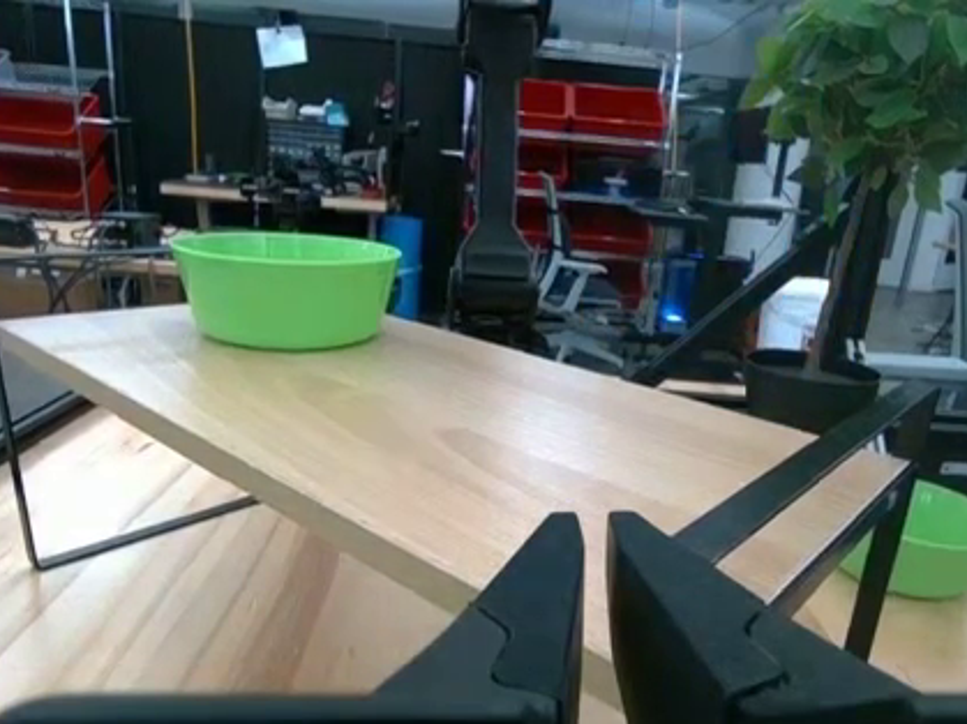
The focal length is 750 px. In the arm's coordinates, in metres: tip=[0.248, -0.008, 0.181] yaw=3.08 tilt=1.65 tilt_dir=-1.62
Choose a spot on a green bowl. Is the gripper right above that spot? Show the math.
Green bowl: pixel (285, 289)
Going straight down, the gripper lands: below the picture
Gap right in the picture ≈ -0.132 m
Gap up in the picture ≈ 0.265 m
Picture right, in the arm's axes = (cos(yaw), sin(yaw)) = (cos(3.08), sin(3.08)) = (-0.998, 0.062)
Picture up, in the arm's axes = (-sin(yaw), cos(yaw)) = (-0.062, -0.998)
Move = gap right × picture right + gap up × picture up = -0.132 × (-0.998, 0.062) + 0.265 × (-0.062, -0.998) = (0.115, -0.273) m
New position = tip + move = (0.248, -0.008) + (0.115, -0.273) = (0.363, -0.281) m
Distance to move = √(0.115² + (-0.273)²) = 0.296 m
Lined up (within 0.02 m)? 0.296 ≥ 0.02, so no
